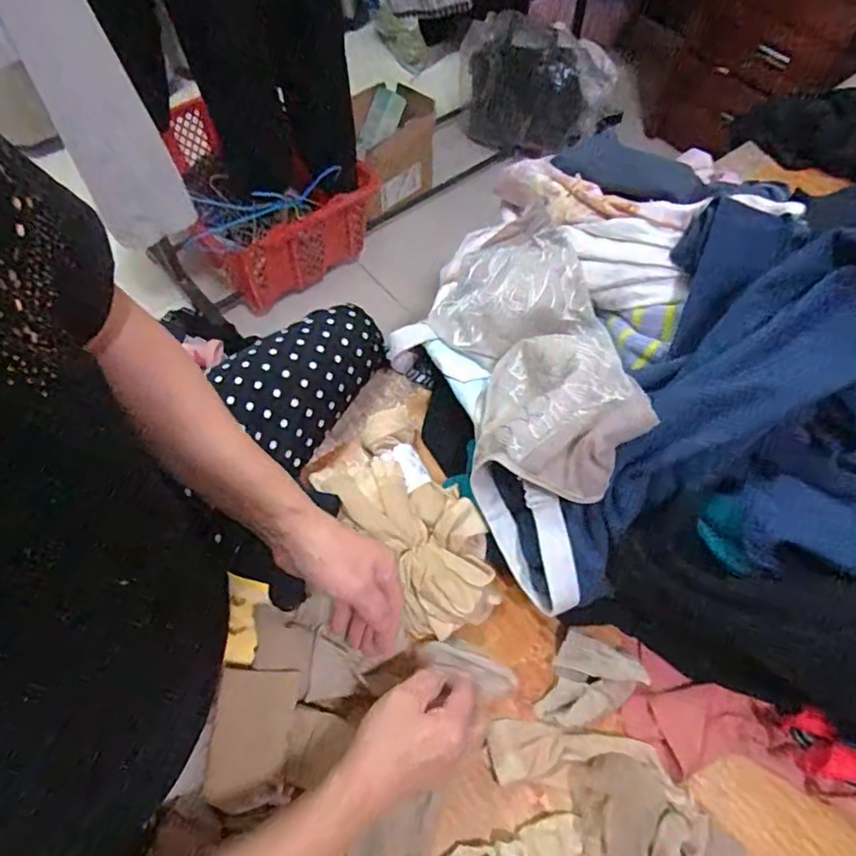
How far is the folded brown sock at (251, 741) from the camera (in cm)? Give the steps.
Endpoints: (262, 669), (234, 814)
Real span: about 11.8 cm
Apparent span = sqrt((262 - 234)^2 + (814 - 669)^2) = 148 px
Focal length: about 590 px
Depth = focal length * real span / apparent span = 590 * 11.8 / 148 = 47.0 cm
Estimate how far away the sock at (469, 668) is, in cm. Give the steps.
Endpoints: (421, 643), (512, 692)
Real span: about 9.2 cm
Apparent span = sqrt((512 - 421)^2 + (692 - 643)^2) = 103 px
Depth = focal length * real span / apparent span = 590 * 9.2 / 103 = 52.7 cm
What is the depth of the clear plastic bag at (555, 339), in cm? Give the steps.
Endpoints: (469, 251), (596, 502)
Real span: about 26.6 cm
Apparent span = sqrt((596 - 469)^2 + (502 - 251)^2) = 281 px
Depth = focal length * real span / apparent span = 590 * 26.6 / 281 = 55.9 cm
